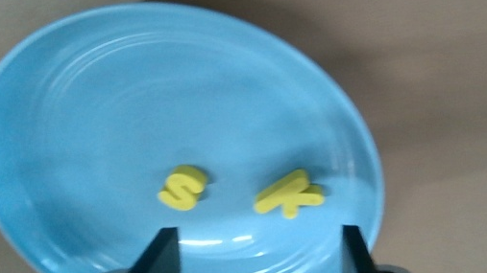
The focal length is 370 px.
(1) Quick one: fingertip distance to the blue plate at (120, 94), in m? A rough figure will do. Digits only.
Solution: 0.10
